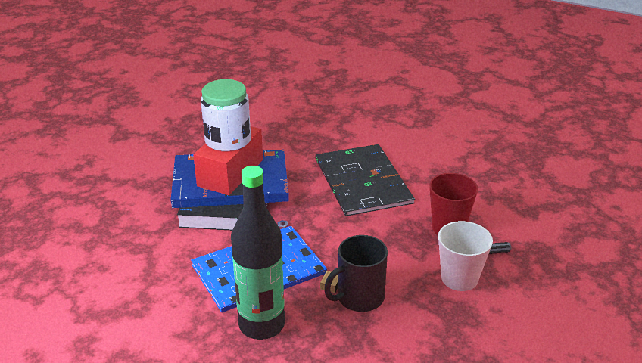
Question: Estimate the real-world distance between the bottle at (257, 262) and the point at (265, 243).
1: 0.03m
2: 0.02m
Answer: 1: 0.03m

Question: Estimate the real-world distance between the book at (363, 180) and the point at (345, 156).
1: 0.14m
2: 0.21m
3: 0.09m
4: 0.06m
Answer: 3: 0.09m

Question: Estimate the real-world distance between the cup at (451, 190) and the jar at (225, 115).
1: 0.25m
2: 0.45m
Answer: 2: 0.45m

